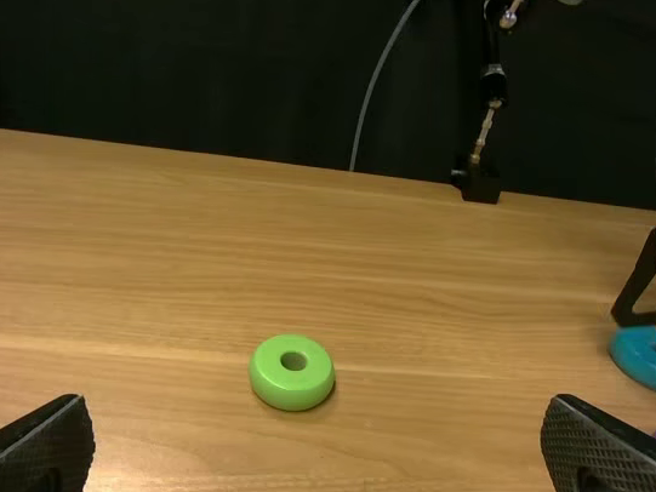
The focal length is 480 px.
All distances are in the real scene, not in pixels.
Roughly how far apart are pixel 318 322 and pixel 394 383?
7.3 cm

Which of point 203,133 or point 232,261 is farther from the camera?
point 203,133

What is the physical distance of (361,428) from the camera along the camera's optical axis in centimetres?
27.7

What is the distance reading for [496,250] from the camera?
504mm

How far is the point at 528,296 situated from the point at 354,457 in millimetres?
253

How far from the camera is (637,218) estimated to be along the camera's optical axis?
65.2 cm

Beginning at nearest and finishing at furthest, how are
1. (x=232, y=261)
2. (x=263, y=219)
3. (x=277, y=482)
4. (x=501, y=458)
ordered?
(x=277, y=482) → (x=501, y=458) → (x=232, y=261) → (x=263, y=219)

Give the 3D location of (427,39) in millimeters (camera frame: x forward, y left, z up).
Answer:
(613, -126, 262)

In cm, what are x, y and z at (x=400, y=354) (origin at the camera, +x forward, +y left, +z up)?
(33.9, -5.2, -7.8)

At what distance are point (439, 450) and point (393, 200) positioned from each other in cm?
34.2

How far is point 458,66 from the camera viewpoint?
63.3cm

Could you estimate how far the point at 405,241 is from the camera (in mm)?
486

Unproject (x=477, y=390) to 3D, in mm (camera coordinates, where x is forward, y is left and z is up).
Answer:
(321, -101, -98)

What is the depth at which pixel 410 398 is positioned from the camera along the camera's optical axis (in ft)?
1.00

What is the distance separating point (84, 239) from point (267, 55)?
0.34 metres

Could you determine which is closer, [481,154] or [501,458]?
[501,458]

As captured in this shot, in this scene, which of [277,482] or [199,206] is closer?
[277,482]

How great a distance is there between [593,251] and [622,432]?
0.54 metres

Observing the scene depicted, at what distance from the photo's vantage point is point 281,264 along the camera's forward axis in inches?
16.15

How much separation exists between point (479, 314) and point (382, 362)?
115mm

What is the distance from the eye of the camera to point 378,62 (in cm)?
61.6

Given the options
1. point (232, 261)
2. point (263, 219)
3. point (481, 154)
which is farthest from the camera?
point (481, 154)

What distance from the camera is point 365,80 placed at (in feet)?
2.06
